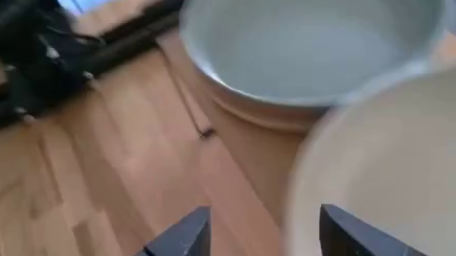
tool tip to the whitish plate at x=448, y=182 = 0.12 m.
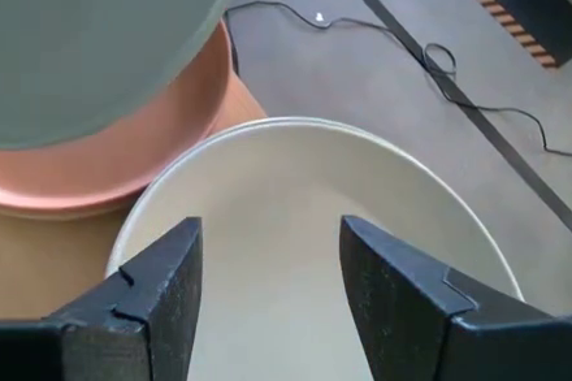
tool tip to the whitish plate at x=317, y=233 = 0.12 m.
